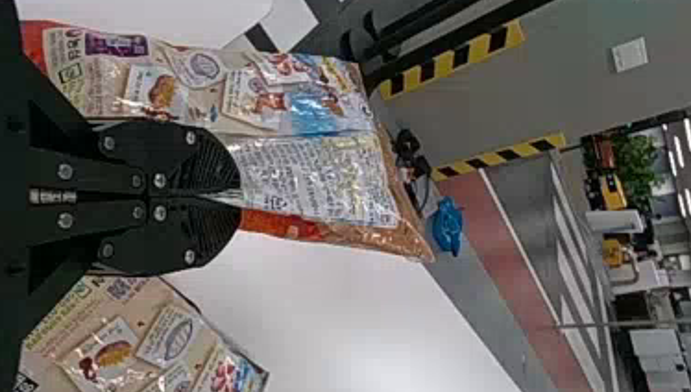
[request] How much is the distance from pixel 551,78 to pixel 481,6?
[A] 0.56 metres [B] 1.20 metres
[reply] A
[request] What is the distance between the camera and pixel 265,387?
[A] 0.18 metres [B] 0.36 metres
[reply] B
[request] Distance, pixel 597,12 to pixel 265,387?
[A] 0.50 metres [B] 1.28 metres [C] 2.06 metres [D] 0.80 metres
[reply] C
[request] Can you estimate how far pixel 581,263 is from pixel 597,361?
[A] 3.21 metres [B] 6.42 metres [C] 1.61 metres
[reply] C
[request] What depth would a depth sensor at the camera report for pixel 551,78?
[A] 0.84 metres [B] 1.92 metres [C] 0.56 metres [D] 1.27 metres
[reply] B
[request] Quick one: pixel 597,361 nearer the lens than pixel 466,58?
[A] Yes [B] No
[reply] B
